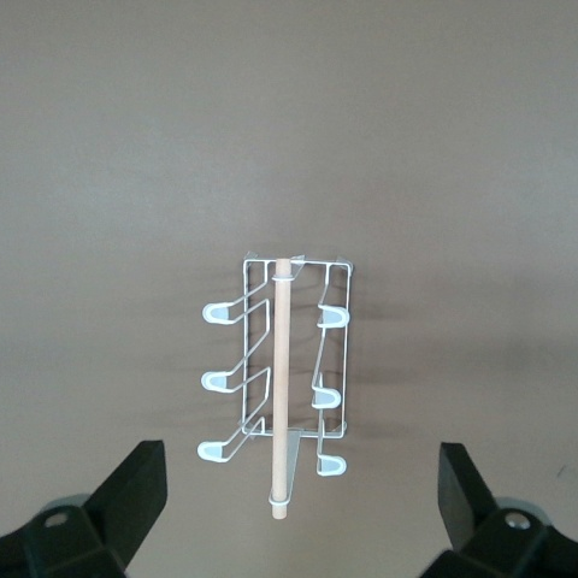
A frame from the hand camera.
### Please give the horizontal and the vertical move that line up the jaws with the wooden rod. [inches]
Left by 1.3 inches, up by 2.4 inches.

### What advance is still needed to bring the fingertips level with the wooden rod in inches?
Roughly 10.0 inches.

